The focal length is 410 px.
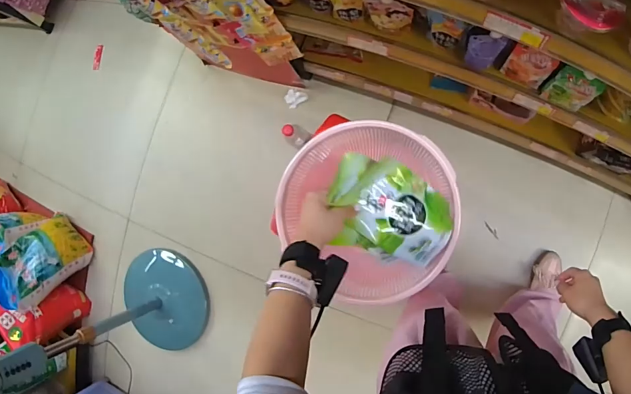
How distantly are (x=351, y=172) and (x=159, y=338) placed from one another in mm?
1141

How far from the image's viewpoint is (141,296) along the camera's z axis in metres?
1.39

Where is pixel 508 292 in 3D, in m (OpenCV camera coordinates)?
(0.575, 0.288, 1.110)

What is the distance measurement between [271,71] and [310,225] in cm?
86.3

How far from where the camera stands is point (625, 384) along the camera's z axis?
311 mm

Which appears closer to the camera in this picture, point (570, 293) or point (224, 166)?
point (570, 293)

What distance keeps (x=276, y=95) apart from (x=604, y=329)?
111.9 centimetres

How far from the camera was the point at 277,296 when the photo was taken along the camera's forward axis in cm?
45.5

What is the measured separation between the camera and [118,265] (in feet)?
4.68

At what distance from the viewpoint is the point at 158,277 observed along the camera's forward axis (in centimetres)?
143.0

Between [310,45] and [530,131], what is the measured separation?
655 mm

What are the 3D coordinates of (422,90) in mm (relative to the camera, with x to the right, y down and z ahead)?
(284, -296, 1069)

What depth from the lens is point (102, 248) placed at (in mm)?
1429

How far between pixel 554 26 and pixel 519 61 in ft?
0.61

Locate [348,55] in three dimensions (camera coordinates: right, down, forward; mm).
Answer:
(81, -393, 1089)

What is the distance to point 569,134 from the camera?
0.93m

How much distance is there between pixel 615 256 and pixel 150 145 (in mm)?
1632

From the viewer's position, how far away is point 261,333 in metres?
0.41

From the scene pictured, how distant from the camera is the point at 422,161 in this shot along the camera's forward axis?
2.477 ft
